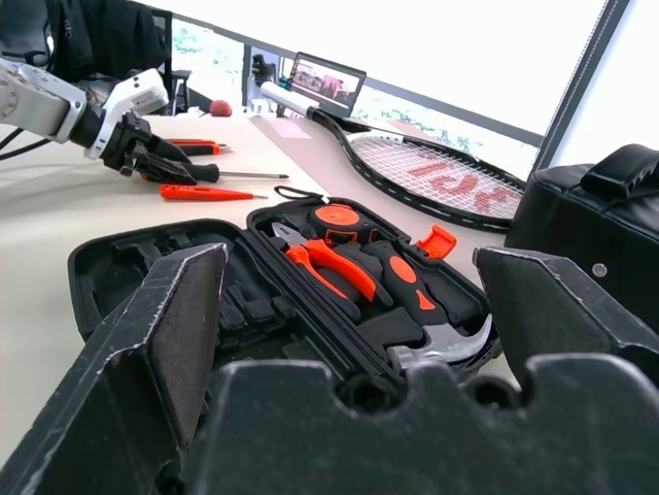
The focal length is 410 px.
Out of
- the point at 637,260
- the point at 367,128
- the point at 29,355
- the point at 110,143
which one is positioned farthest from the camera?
the point at 367,128

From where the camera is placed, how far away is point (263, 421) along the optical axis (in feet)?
0.15

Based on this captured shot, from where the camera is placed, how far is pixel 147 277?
7.3 cm

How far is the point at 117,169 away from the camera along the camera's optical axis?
17.50 inches

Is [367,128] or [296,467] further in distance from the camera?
[367,128]

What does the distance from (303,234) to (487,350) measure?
190 millimetres

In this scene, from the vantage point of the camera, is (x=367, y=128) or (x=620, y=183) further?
(x=367, y=128)

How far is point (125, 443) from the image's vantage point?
6.2 centimetres

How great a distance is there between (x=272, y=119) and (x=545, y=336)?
2.545 feet

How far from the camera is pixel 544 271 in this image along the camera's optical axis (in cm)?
7.5

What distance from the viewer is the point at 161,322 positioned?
0.208 ft

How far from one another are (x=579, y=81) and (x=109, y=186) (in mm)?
874

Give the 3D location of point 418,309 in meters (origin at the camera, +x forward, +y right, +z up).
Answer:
(0.319, 0.073, -0.050)

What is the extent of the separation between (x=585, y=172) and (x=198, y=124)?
0.57 meters

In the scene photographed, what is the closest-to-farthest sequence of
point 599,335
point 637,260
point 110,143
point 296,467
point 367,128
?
point 296,467
point 599,335
point 637,260
point 110,143
point 367,128

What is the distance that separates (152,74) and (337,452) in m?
0.49

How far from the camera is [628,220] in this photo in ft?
1.20

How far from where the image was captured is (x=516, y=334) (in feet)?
0.28

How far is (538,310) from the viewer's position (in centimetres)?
7.7

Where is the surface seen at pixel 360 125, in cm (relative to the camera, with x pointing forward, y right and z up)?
(77.9, 6.7, 22.8)

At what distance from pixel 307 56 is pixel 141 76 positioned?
77.8 cm

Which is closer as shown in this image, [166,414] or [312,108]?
[166,414]

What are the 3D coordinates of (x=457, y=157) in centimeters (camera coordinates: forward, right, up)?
(73.6, 23.8, 15.8)
